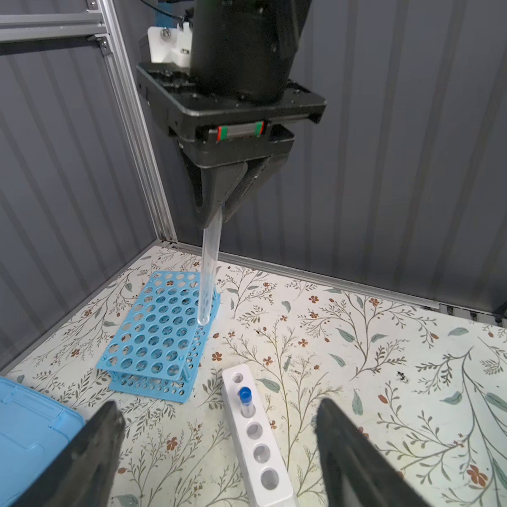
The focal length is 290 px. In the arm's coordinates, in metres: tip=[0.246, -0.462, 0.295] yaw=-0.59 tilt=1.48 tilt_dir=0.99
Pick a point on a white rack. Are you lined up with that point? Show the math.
White rack: at (254, 439)
Spot straight below the gripper: below the image
Error right in the image ≈ 0.004 m
Error up in the image ≈ 0.110 m
Image right, in the arm's axes = (cos(yaw), sin(yaw)) = (cos(-0.59), sin(-0.59)) = (0.831, -0.556)
Image up, in the arm's axes = (-sin(yaw), cos(yaw)) = (0.556, 0.831)
Move = error right × image right + error up × image up = 0.004 × (0.831, -0.556) + 0.110 × (0.556, 0.831) = (0.064, 0.089) m
New position = tip + move = (0.246, -0.462) + (0.064, 0.089) = (0.310, -0.373) m
Distance to move = √(0.064² + 0.089²) = 0.110 m
Lined up (within 0.02 m)? 0.110 ≥ 0.02, so no
